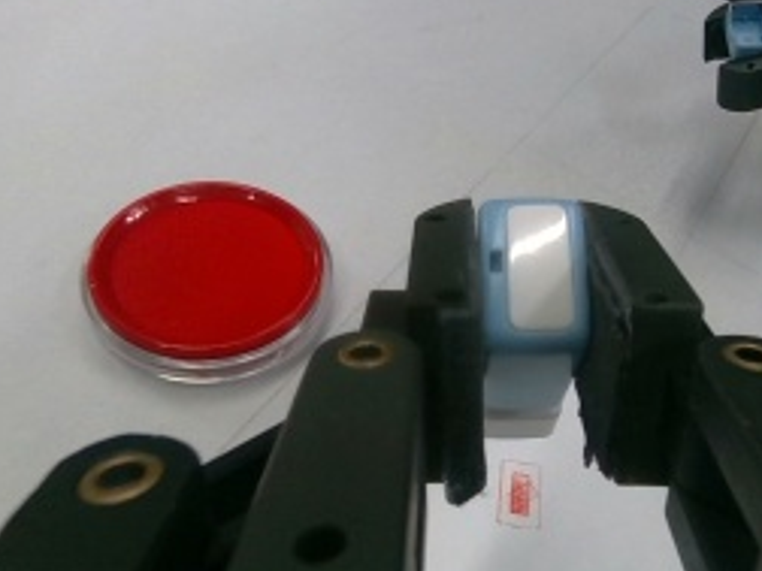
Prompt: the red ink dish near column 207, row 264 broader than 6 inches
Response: no

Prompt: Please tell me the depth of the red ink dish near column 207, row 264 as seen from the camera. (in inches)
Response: 8.7

